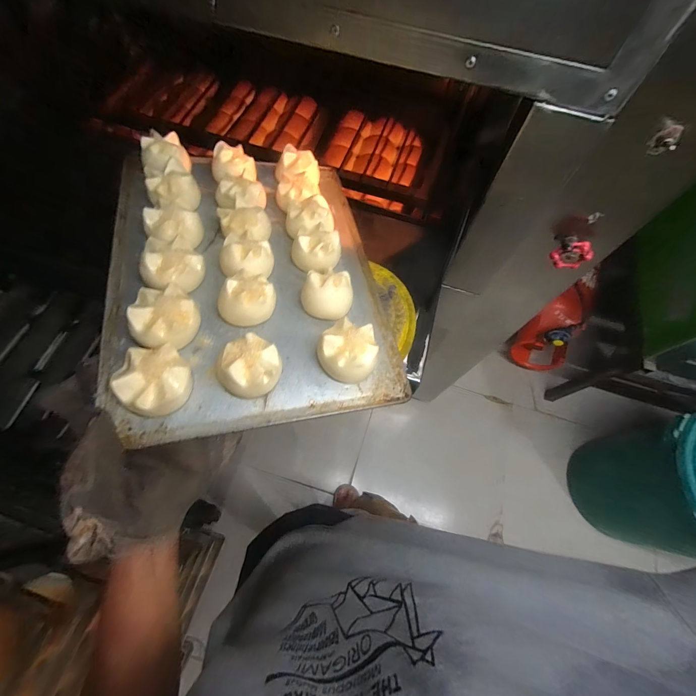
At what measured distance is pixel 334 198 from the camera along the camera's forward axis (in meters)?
0.543

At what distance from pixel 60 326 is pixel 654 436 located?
1881 millimetres

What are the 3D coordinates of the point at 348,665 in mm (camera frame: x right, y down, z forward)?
(0, 209, 214)

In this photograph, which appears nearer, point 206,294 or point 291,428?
point 206,294

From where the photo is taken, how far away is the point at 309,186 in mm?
487

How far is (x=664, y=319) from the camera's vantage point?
0.998m

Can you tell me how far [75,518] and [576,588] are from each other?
0.384 metres

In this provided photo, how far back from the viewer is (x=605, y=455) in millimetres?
1286

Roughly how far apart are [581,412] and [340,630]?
1467 mm

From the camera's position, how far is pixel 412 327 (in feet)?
1.582

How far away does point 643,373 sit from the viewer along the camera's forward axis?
102.4 centimetres

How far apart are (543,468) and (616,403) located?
0.382 m

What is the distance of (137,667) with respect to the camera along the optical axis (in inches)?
11.40

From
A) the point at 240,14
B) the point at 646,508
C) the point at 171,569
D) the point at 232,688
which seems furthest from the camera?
the point at 646,508

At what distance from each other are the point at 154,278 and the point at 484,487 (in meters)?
1.444

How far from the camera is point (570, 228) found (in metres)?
0.478

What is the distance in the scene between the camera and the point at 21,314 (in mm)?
760

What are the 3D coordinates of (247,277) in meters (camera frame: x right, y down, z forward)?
(-0.116, -0.081, 0.375)

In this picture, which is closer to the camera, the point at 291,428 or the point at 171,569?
the point at 171,569

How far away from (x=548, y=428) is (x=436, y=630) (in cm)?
147.6

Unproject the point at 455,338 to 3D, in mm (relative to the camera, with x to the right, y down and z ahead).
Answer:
(257, -24, 780)

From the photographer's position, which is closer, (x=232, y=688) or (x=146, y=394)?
(x=232, y=688)

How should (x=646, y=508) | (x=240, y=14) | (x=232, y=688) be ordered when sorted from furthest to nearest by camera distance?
(x=646, y=508) → (x=240, y=14) → (x=232, y=688)
